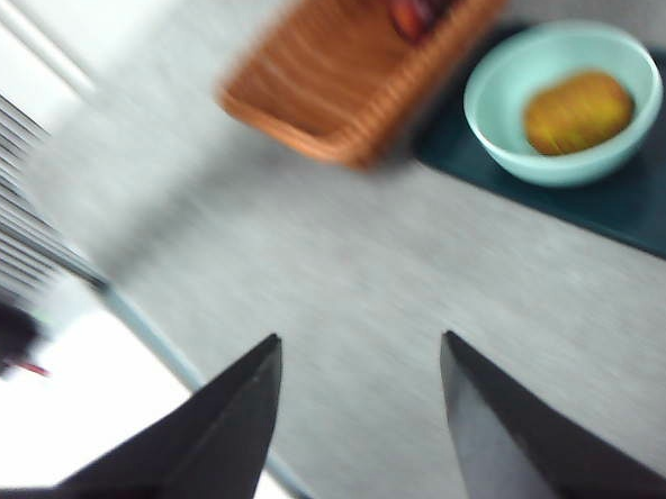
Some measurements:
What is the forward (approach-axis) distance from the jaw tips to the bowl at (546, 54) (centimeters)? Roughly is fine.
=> Around 29cm to go.
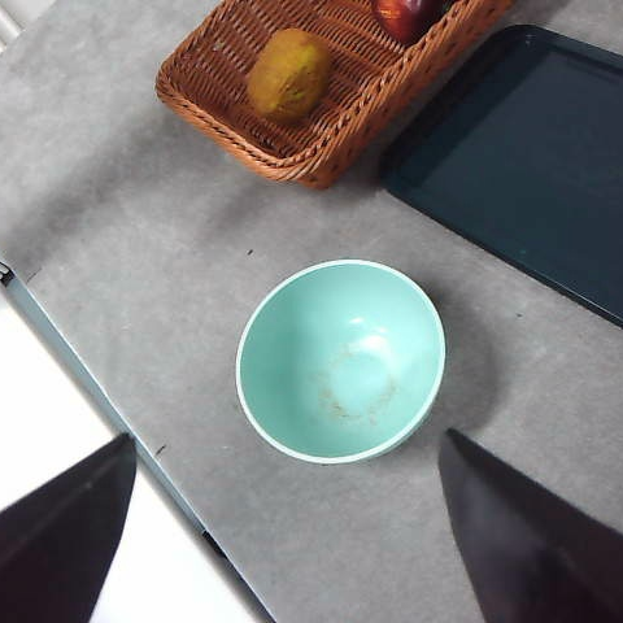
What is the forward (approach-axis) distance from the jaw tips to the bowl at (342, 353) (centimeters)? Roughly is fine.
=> Around 24cm to go.
